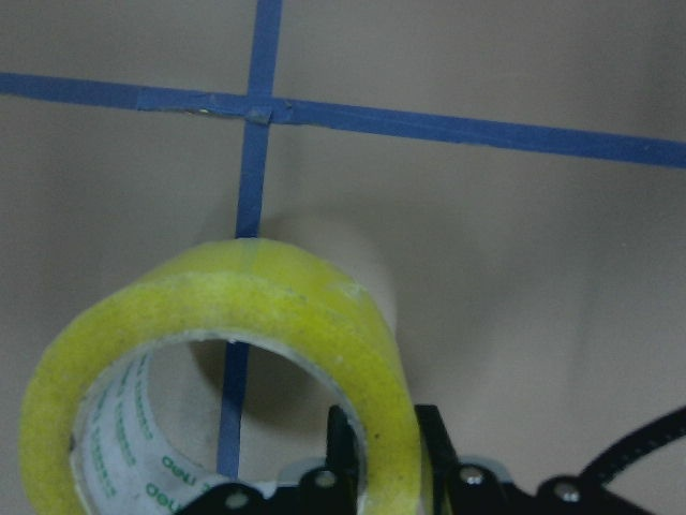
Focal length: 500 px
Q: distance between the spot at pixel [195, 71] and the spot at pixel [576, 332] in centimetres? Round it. 19
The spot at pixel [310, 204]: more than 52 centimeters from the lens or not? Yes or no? No
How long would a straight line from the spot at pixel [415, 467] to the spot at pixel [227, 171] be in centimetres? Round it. 14
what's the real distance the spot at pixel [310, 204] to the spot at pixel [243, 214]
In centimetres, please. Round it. 3
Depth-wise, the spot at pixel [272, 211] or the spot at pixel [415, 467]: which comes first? spot at pixel [415, 467]
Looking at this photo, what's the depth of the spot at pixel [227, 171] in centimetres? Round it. 21
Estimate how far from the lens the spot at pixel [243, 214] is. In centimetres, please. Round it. 21
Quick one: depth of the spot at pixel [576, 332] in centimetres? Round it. 21
